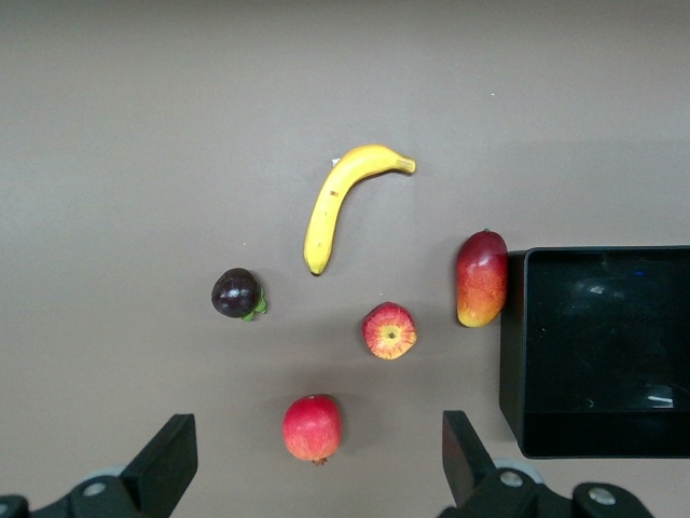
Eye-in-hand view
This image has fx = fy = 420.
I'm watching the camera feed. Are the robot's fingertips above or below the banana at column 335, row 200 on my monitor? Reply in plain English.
In the frame, the robot's fingertips are below the banana at column 335, row 200.

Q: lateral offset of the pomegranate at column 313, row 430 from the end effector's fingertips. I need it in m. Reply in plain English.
Compared with the fingertips, the pomegranate at column 313, row 430 sits off to the side by 0.033 m to the left.

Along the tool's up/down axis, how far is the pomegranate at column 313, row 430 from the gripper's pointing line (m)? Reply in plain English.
Looking through the wrist camera, the vertical separation between the gripper's forward line and the pomegranate at column 313, row 430 is 0.169 m down.

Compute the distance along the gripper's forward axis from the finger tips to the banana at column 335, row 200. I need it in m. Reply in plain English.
Along the tool axis, the banana at column 335, row 200 sits beyond the tool tip by 0.359 m.

